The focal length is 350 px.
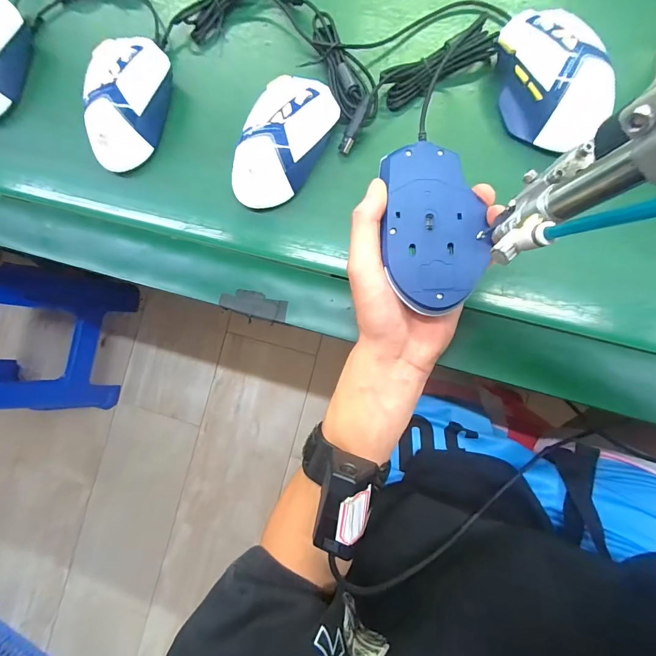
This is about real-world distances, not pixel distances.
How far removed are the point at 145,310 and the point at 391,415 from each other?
1.141 meters

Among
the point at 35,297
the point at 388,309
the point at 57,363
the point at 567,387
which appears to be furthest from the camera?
the point at 57,363

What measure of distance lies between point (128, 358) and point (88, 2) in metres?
1.017

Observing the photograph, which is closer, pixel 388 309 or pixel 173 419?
pixel 388 309

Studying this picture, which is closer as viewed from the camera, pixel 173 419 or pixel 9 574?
pixel 173 419

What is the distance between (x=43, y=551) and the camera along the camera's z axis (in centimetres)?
129.6

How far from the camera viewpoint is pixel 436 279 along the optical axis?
235mm

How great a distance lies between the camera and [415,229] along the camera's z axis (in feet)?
0.780

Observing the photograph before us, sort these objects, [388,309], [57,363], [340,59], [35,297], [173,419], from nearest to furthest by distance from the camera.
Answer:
[388,309] → [340,59] → [35,297] → [173,419] → [57,363]

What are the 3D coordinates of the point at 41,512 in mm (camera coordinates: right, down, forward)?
(-1050, 676, 1289)

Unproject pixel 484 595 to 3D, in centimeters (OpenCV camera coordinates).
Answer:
(13.3, 22.6, 29.8)

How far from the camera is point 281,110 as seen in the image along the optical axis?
299 millimetres

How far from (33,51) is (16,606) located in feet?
5.929

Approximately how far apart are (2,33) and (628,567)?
0.823 meters

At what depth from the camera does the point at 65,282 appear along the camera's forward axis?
1007 mm

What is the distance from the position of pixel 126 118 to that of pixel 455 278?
33.0 centimetres

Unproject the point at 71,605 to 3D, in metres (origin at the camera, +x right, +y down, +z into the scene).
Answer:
(-0.921, 0.995, 1.263)

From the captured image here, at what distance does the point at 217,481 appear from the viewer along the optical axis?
3.681 ft

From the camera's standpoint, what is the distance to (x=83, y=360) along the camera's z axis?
1060 millimetres

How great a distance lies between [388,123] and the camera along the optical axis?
32.5 cm

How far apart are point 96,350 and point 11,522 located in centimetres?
83.1

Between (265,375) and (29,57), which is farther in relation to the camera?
(265,375)

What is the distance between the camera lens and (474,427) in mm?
465
